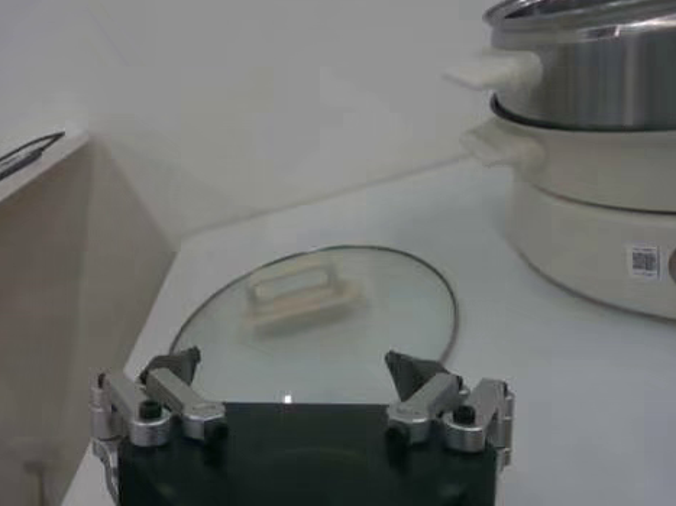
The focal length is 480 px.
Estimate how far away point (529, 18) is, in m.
0.308
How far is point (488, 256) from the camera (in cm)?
47.1
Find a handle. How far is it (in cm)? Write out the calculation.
Position in the image: (500, 68)
Edges: (449, 70), (542, 70)
Apparent span = 542 - 449 = 93 px
Real span ~ 6.8 cm
Depth = focal length * real span / apparent span = 480 * 6.8 / 93 = 35.1 cm
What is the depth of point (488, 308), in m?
0.408
